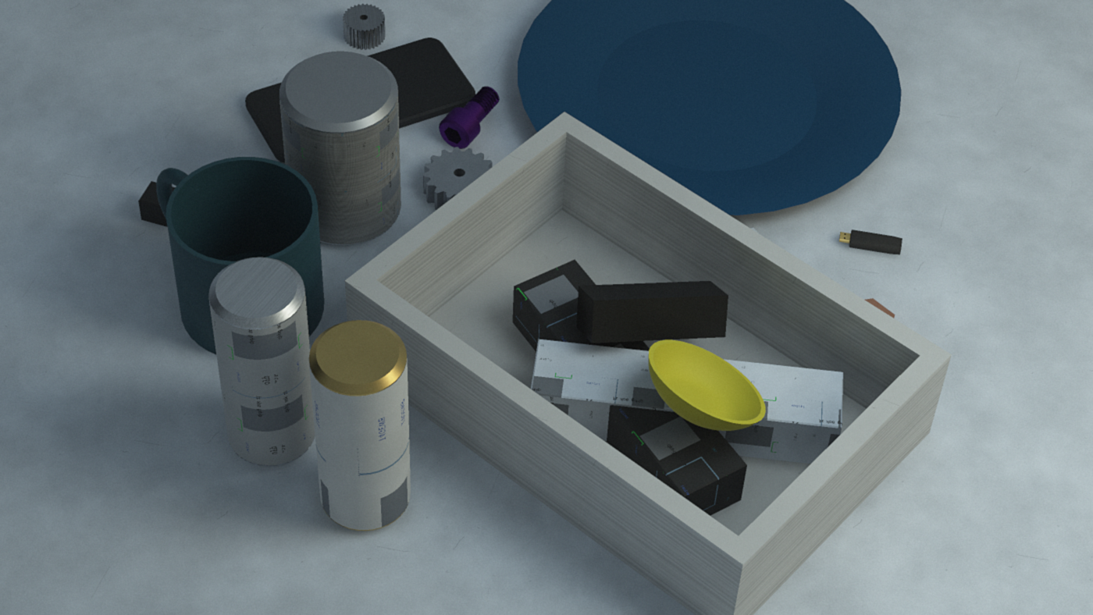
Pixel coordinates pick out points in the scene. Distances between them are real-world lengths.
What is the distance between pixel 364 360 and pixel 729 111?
43.1 centimetres

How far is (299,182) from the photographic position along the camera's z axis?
1.273 m

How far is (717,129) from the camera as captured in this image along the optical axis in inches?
56.40

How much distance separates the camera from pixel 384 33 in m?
1.484

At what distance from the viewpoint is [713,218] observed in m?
1.278

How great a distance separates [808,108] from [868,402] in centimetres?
26.8

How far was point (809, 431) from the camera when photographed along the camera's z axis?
122.2 centimetres

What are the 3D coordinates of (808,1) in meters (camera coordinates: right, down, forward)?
(0.191, -0.223, 1.508)

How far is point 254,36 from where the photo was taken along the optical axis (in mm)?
1486

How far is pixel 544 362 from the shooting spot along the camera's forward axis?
1241mm

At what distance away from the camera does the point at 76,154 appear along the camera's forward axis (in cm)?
140.2

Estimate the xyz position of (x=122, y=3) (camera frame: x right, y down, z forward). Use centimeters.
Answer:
(-30.8, -22.1, 150.5)

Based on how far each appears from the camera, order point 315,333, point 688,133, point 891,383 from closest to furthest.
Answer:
point 891,383
point 315,333
point 688,133

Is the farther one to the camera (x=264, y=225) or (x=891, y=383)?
(x=264, y=225)

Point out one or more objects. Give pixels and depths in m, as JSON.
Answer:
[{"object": "mug", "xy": [238, 229], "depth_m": 1.324}, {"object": "can", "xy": [361, 424], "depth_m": 1.126}]

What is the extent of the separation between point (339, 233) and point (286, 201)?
54 millimetres

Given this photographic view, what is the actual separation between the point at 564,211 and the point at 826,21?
0.266m

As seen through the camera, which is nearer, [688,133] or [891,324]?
[891,324]
